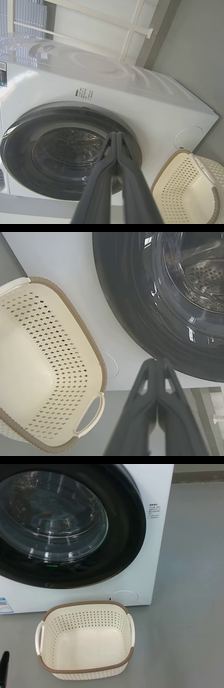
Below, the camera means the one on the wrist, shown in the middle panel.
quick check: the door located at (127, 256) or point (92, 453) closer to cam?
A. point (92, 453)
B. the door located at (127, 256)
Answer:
B. the door located at (127, 256)
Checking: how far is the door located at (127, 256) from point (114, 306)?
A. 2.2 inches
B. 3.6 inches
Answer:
B. 3.6 inches
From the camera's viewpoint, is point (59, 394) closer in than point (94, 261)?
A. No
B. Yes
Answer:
A. No
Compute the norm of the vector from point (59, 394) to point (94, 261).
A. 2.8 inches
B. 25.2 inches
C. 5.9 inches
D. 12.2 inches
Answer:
D. 12.2 inches
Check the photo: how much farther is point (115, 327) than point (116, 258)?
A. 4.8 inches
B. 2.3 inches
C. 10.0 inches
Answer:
A. 4.8 inches
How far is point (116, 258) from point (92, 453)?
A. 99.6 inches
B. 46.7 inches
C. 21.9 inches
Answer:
C. 21.9 inches
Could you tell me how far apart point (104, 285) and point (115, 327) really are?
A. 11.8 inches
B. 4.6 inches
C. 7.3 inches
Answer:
B. 4.6 inches
